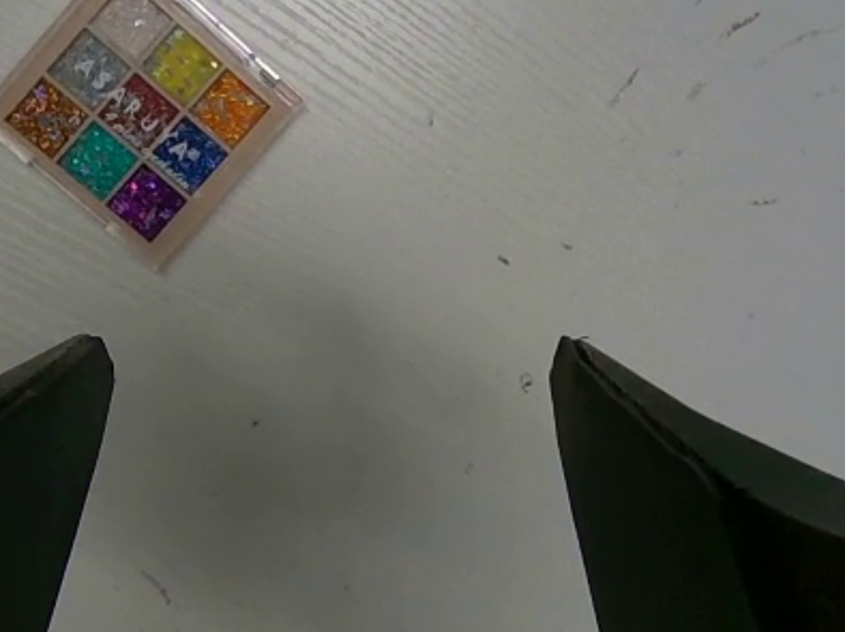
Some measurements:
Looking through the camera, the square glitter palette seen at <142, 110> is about 25.4 cm away.
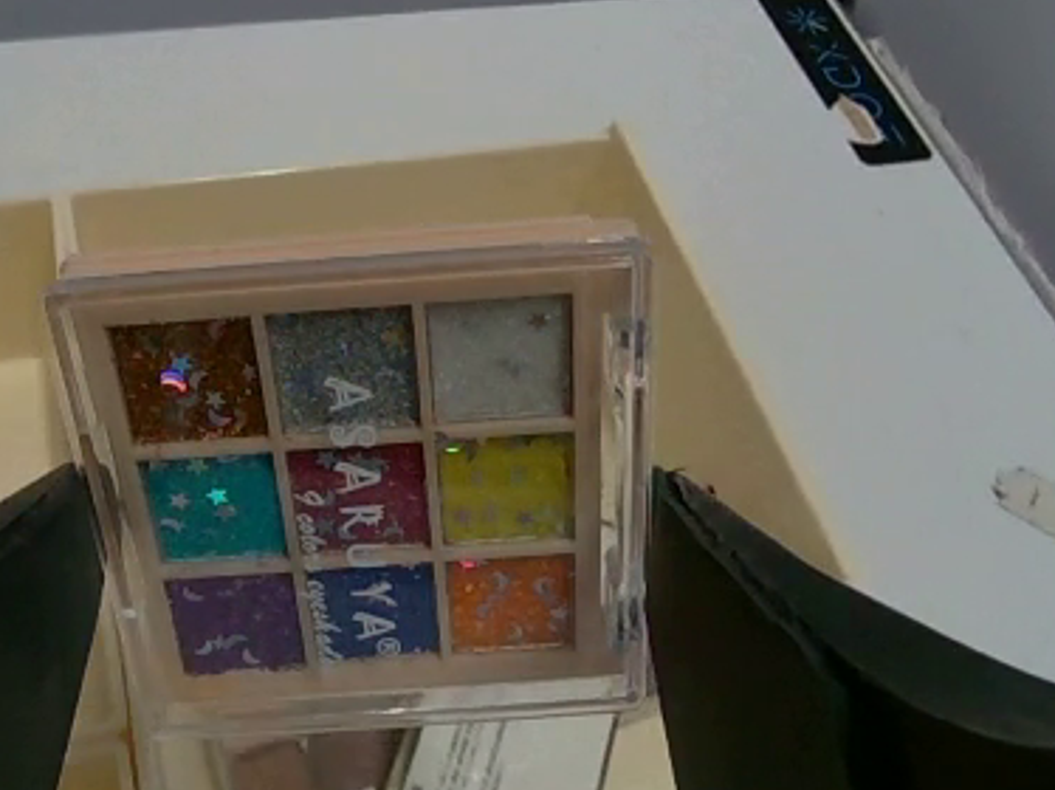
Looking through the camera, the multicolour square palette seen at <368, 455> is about 13.2 cm away.
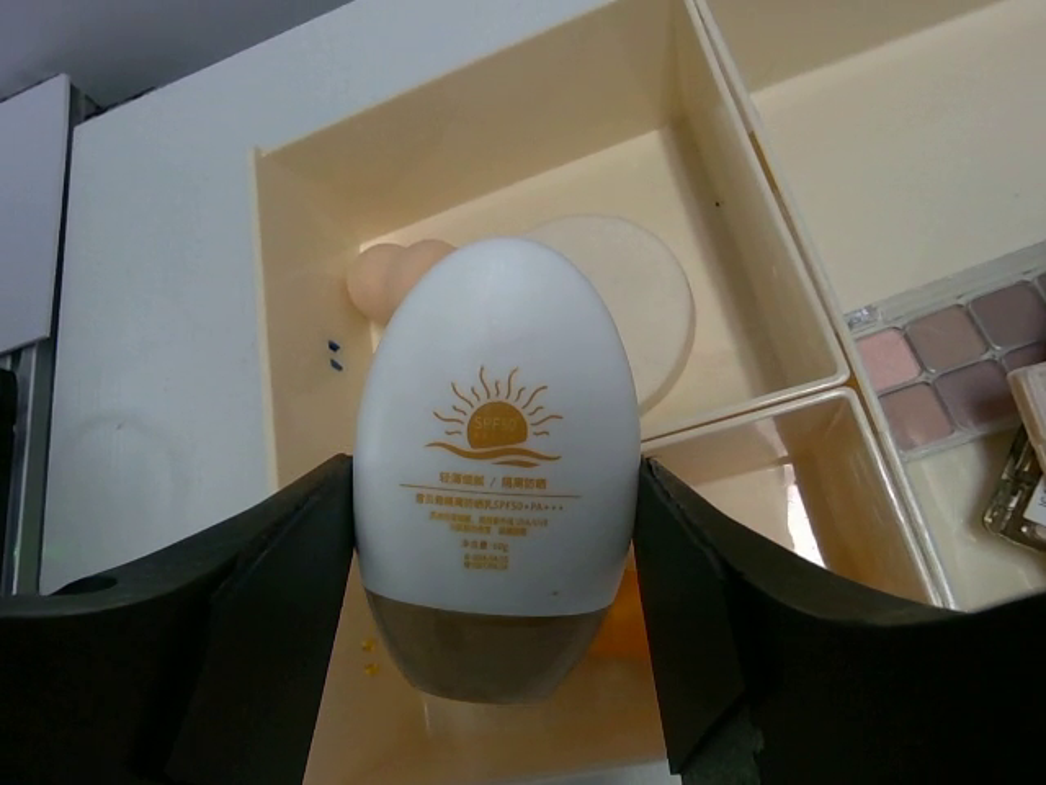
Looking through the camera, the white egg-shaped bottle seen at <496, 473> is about 12.5 cm away.
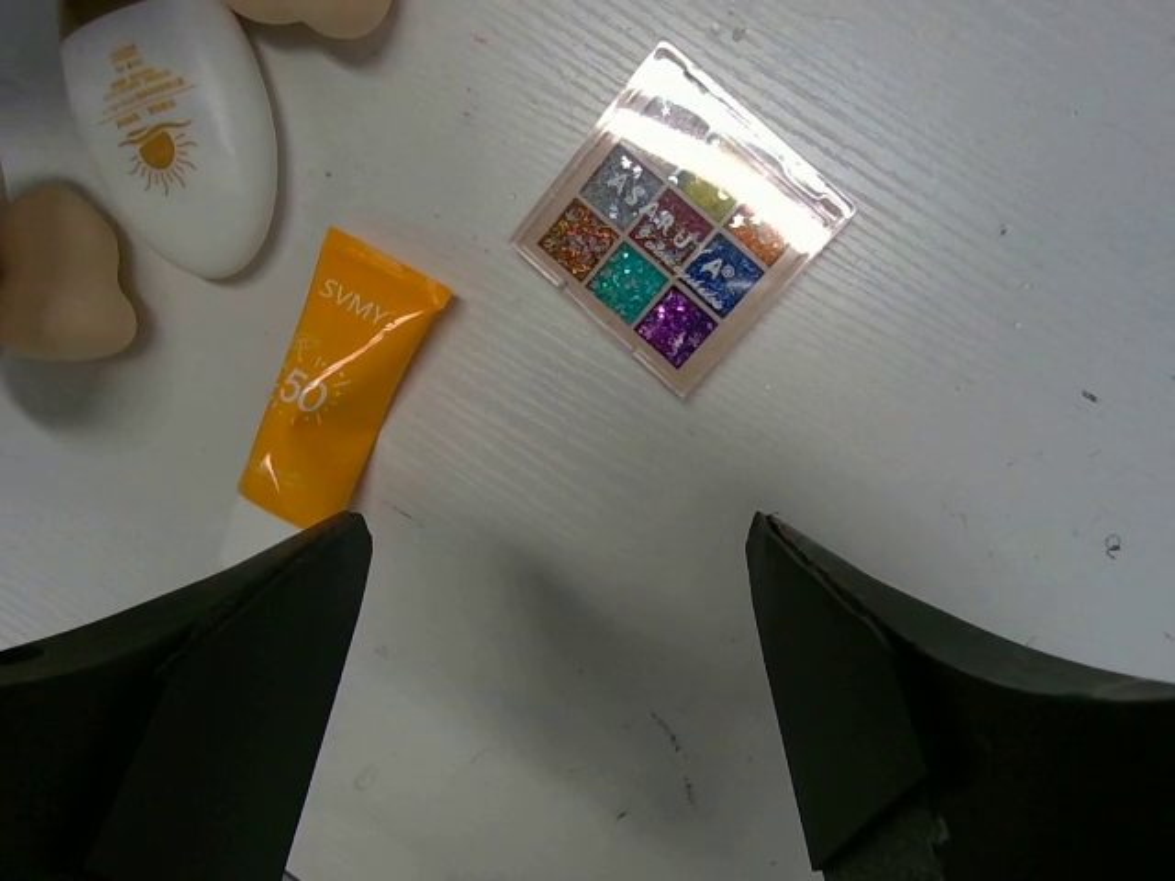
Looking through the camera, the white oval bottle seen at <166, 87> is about 20.7 cm away.
